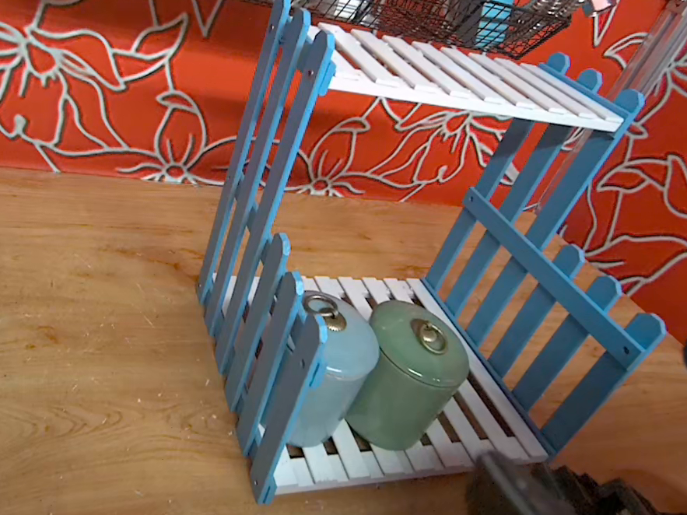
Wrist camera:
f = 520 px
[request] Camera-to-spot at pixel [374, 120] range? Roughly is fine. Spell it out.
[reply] seventy-nine centimetres
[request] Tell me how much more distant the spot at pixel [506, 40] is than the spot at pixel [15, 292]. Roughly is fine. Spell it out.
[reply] seventeen centimetres
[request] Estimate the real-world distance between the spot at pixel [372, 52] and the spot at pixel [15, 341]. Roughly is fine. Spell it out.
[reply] thirty-seven centimetres
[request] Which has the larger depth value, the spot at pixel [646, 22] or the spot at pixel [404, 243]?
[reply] the spot at pixel [646, 22]
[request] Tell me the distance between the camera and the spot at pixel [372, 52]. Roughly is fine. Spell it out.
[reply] forty-one centimetres
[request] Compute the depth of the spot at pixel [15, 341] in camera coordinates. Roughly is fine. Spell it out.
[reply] forty centimetres
